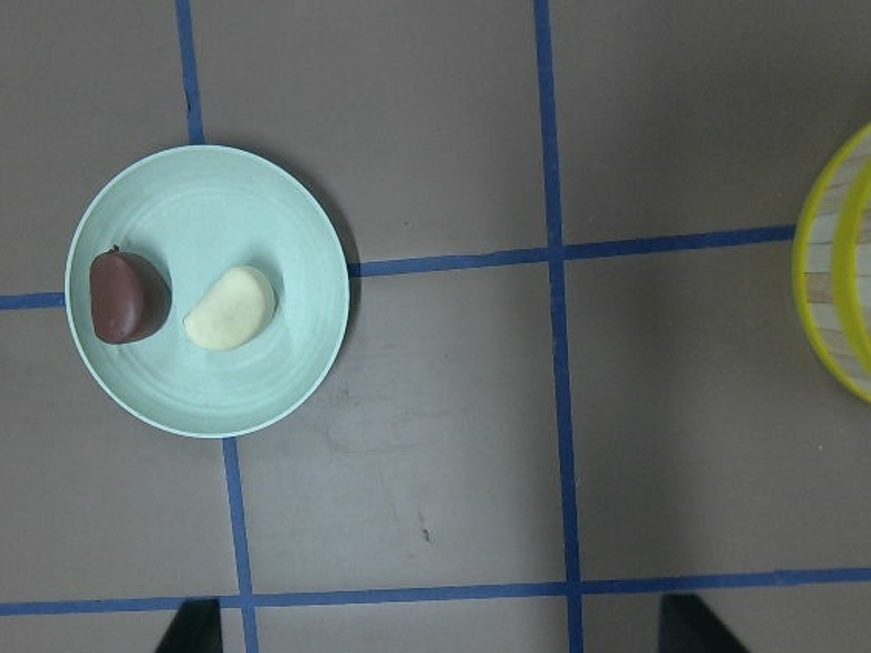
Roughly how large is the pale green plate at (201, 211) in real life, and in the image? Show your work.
Real size ~ 20.0 cm
Edge pixels: (195, 146), (219, 436)
Size in pixels = sqrt((219 - 195)**2 + (436 - 146)**2) = 291 px
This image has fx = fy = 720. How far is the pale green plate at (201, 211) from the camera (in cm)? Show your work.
Distance = focal length * real size / size in pixels = 720 * 20.0 / 291 = 49.5 cm
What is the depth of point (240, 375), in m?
0.518
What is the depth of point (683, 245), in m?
0.483
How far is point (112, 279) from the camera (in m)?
0.482
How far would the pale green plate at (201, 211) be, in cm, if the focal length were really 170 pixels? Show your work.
Distance = focal length * real size / size in pixels = 170 * 20.0 / 291 = 11.7 cm
